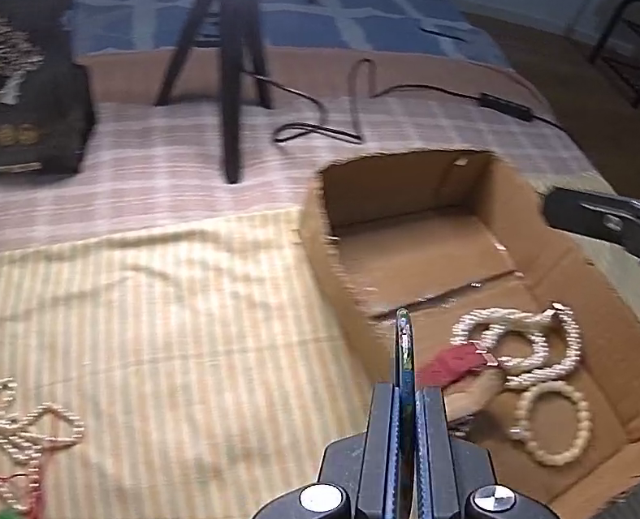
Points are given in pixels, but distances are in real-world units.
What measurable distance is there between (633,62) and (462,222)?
7.318ft

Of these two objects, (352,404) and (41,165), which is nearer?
(352,404)

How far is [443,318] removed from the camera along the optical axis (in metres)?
0.339

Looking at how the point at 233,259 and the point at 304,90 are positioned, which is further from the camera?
the point at 304,90

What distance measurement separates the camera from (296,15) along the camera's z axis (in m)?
0.664

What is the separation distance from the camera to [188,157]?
0.406m

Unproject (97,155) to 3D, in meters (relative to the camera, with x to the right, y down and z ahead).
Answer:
(-0.191, -0.087, 0.390)

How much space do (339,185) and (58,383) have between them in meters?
0.225

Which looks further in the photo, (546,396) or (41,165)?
(41,165)

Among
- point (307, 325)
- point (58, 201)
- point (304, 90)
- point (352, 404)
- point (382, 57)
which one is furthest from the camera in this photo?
point (382, 57)

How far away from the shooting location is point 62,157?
1.162 ft

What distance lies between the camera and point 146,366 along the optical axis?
0.283 m

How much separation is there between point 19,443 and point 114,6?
58.8 cm

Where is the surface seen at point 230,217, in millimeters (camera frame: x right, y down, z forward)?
(-66, -30, 362)

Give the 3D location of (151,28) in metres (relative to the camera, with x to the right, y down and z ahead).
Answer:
(-0.225, -0.292, 0.571)

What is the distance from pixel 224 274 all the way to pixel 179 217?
0.206ft

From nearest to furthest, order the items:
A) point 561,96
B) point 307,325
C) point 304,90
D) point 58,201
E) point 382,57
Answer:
1. point 307,325
2. point 58,201
3. point 304,90
4. point 382,57
5. point 561,96

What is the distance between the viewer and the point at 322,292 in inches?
13.32

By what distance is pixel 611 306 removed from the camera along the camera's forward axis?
30.7cm

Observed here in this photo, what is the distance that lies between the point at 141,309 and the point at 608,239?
10.45 inches

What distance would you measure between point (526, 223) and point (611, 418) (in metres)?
0.165

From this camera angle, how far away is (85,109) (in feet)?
1.216

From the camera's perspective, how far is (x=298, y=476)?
25.8 centimetres
